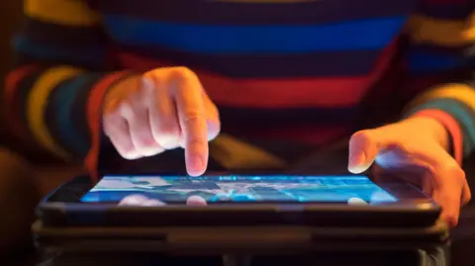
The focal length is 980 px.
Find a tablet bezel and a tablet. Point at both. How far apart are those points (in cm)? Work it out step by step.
Tablet bezel: pixel (230, 212), depth ≈ 56.9 cm
Tablet: pixel (240, 201), depth ≈ 59.3 cm
Difference in the image plane ≈ 0.8 cm
Depth difference = 59.3 − 56.9 = 2.4 cm
Total distance = √(difference in the image plane² + depth difference²) = √(0.8² + 2.4²) = 2.5 cm
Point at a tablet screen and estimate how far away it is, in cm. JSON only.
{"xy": [241, 190], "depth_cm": 64.0}
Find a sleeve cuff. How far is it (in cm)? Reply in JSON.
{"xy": [449, 128], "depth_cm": 78.5}
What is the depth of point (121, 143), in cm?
75.0
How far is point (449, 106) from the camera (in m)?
0.821
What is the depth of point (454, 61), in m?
0.935
